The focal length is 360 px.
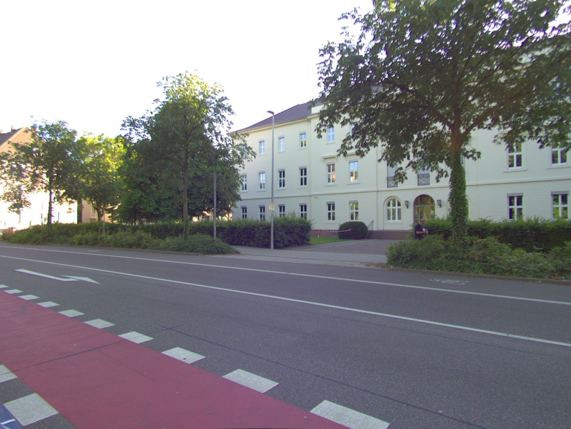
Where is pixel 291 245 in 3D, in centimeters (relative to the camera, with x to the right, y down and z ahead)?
(34, 196, 2362)

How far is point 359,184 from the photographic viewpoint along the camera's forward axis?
1421 inches

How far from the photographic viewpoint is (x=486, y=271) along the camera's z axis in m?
11.1

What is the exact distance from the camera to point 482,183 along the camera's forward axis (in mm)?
29448

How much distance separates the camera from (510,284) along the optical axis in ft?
30.7

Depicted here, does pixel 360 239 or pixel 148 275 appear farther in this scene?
pixel 360 239

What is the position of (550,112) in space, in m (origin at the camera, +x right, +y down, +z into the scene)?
(6.67, -2.50, 9.49)

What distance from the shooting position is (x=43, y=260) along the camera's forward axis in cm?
1475

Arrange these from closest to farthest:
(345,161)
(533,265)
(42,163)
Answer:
(533,265), (42,163), (345,161)

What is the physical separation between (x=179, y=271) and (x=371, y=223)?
26.7 m

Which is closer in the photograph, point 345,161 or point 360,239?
point 360,239

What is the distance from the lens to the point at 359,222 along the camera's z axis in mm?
35933

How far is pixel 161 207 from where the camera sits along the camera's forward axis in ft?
106

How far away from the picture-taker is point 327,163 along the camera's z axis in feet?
126

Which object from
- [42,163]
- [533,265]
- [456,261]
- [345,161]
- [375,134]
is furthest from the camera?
[345,161]

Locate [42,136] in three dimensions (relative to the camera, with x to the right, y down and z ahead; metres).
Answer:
(-20.25, -6.32, 28.38)

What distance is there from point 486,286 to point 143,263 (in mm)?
11368

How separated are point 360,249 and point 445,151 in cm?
917

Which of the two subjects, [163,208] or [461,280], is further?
[163,208]

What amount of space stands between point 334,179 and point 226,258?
22917 mm

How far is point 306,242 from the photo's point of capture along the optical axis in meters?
25.3

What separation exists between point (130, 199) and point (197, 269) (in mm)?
22671

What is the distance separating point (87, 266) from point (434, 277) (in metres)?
11.6
